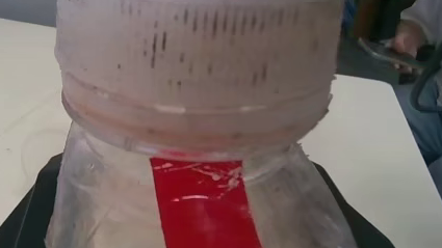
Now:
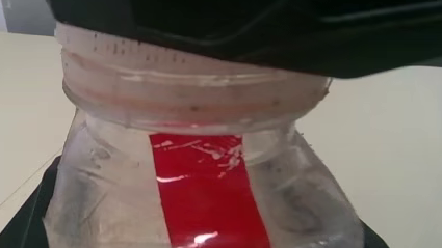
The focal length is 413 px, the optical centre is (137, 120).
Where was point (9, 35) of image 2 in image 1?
out of view
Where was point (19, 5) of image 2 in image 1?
out of view
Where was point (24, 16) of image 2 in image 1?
out of view
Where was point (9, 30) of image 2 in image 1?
out of view
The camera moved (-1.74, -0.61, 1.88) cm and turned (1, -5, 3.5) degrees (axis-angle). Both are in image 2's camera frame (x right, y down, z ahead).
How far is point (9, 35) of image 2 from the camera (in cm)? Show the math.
Match in image 1: out of view, so can't triangulate
Depth: about 73.9 cm
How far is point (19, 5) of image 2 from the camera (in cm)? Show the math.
Match in image 1: out of view, so can't triangulate
Depth: about 79.1 cm
